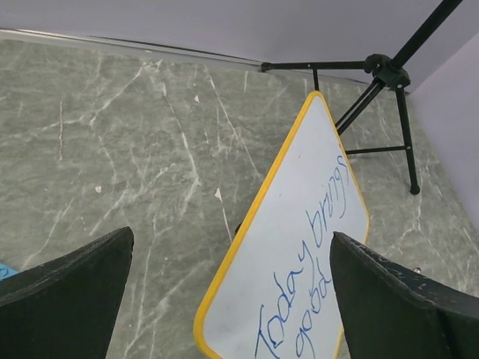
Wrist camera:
Q: Along the viewing direction, how far away is the board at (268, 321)? Round it. Write numbers in words.
A: Fourteen inches
Q: how far is the board off the gripper centerline, left or right? Round it. Write numbers in words.
A: Right by one inch
